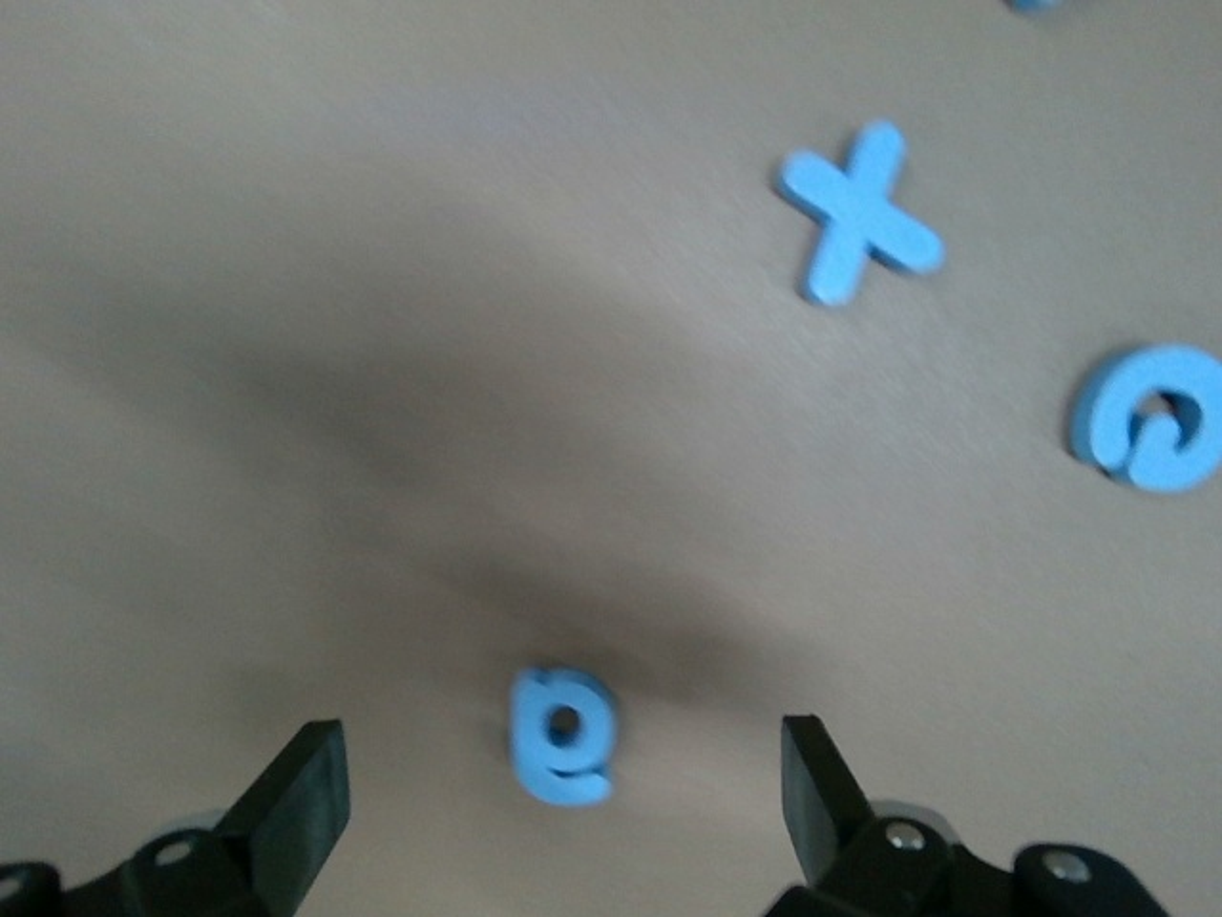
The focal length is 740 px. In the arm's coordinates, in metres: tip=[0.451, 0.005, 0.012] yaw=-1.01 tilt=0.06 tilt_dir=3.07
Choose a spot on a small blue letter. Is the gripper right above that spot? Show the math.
Small blue letter: at (558, 765)
Going straight down, the gripper lands at: (570, 705)
Gap right in the image ≈ -0.003 m
Gap up in the image ≈ -0.016 m
Image right, in the arm's axes = (cos(yaw), sin(yaw)) = (cos(-1.01), sin(-1.01)) = (0.532, -0.847)
Image up, in the arm's axes = (-sin(yaw), cos(yaw)) = (0.847, 0.532)
Move = gap right · image right + gap up · image up = -0.003 · (0.532, -0.847) + (-0.016) · (0.847, 0.532) = (-0.015, -0.006) m
Target = tip + move = (0.451, 0.005) + (-0.015, -0.006) = (0.436, -0.001) m
Length of the move = √((-0.015)² + (-0.006)²) = 0.016 m
Lined up (within 0.02 m)? 0.016 < 0.02, so yes
